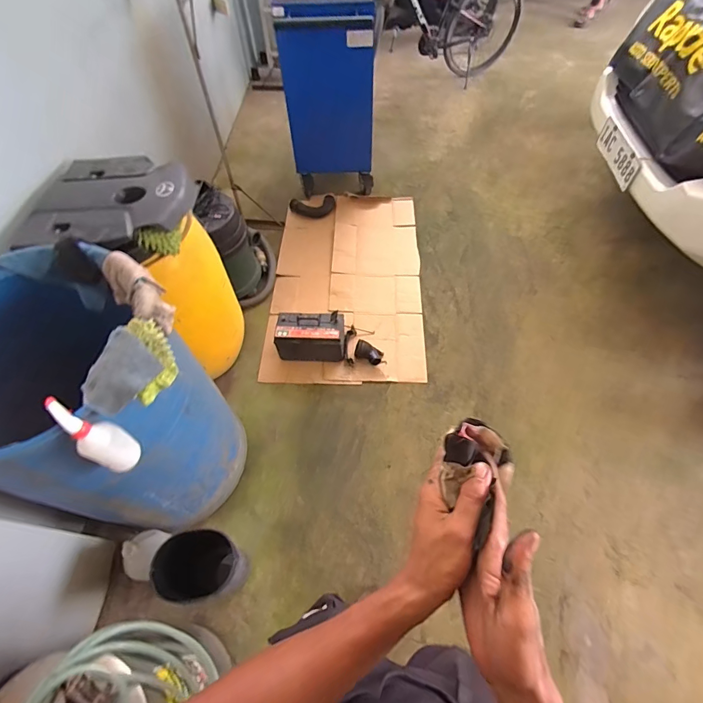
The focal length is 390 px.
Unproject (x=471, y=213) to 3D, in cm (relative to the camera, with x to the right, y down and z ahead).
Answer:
(74.4, -86.1, 239.5)

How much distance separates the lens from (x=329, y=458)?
1603 mm

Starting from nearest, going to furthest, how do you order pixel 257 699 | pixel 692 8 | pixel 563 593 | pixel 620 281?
pixel 257 699 → pixel 563 593 → pixel 692 8 → pixel 620 281

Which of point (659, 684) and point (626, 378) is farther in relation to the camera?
point (626, 378)

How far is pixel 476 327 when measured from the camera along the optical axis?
189.4 centimetres

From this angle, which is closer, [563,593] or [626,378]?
[563,593]

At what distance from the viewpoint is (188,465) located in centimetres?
113.8

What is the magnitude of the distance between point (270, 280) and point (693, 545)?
2.158 meters

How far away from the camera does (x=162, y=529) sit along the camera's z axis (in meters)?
1.333

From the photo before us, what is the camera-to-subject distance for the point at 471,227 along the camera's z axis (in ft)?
7.587

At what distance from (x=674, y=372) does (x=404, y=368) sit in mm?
1189

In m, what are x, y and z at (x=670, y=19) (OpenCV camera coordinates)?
(1.251, -1.304, 1.510)

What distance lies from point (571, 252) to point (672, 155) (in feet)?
2.340

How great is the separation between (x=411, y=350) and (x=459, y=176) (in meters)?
1.425

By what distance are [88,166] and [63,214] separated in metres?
0.312

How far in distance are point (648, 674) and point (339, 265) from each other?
6.715 feet

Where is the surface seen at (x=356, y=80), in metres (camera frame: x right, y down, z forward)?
(0.024, -1.422, 2.017)

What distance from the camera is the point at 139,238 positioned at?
3.663ft

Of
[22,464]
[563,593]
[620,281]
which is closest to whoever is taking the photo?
[22,464]

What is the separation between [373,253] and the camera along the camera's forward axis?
220.5cm

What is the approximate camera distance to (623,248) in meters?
2.121

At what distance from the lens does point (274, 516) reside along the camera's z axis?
148.3cm

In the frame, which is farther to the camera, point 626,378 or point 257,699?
point 626,378
